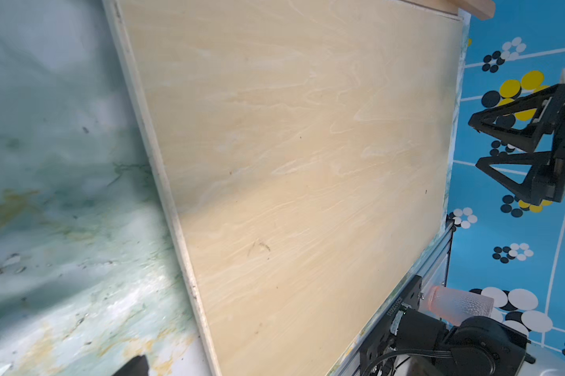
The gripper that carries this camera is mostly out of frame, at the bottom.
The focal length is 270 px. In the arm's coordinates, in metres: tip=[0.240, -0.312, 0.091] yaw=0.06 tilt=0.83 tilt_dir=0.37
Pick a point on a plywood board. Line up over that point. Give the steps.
Plywood board: pixel (294, 99)
Going straight down, the gripper lands at: (174, 297)
Error right in the picture ≈ 0.088 m
Error up in the picture ≈ 0.103 m
Picture right, in the arm's axes = (cos(yaw), sin(yaw)) = (cos(0.06), sin(0.06)) = (0.998, 0.060)
Picture up, in the arm's axes = (-sin(yaw), cos(yaw)) = (-0.060, 0.998)
Move = error right × picture right + error up × picture up = 0.088 × (0.998, 0.060) + 0.103 × (-0.060, 0.998) = (0.082, 0.108) m
Target = tip + move = (0.240, -0.312) + (0.082, 0.108) = (0.322, -0.204) m
Length of the move = √(0.082² + 0.108²) = 0.136 m
Lined up before moving (within 0.02 m)? 0.136 ≥ 0.02, so no
